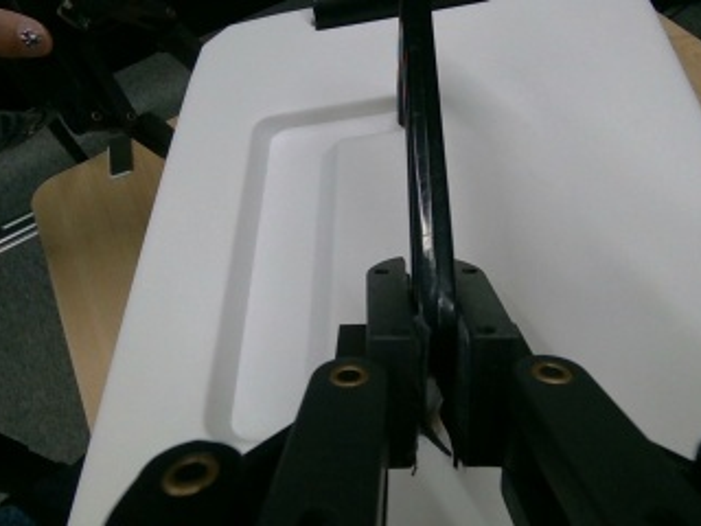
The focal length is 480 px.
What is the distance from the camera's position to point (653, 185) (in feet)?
0.510

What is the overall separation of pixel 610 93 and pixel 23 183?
67.10 inches

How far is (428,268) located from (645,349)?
7.5 cm

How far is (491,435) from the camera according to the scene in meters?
0.076

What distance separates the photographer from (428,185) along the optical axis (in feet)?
0.289

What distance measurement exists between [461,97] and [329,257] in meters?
0.087

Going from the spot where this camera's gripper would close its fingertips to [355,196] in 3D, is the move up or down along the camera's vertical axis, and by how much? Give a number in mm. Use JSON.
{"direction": "up", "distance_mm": 33}

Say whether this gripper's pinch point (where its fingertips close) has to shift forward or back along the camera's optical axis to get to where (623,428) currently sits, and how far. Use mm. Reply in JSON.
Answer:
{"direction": "back", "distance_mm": 56}

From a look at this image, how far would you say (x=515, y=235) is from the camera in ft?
0.526

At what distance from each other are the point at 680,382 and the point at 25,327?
1.423 m

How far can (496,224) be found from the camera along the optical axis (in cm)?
16.4

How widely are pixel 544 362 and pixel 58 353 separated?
132.7 cm

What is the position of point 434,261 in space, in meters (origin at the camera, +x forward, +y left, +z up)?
(0.084, -0.015, 0.000)

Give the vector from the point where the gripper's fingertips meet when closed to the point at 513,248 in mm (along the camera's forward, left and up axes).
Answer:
(47, -39, 11)

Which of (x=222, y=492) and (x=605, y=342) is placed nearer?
(x=222, y=492)

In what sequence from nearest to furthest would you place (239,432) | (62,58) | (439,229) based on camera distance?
(439,229)
(239,432)
(62,58)

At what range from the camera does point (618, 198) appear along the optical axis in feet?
0.514

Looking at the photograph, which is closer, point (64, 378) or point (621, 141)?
point (621, 141)

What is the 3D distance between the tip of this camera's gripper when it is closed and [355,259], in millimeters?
68

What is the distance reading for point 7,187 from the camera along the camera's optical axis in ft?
4.883

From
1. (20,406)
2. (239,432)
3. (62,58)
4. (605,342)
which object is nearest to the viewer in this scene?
(605,342)

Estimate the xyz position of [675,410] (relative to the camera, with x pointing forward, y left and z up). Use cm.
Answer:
(10.5, -7.6, -3.4)

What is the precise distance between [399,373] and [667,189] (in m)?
0.134

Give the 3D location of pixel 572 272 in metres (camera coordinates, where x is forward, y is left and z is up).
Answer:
(0.144, -0.070, -0.003)

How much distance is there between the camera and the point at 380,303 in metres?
0.087

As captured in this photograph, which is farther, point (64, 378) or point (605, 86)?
point (64, 378)

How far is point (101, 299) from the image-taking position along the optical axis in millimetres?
399
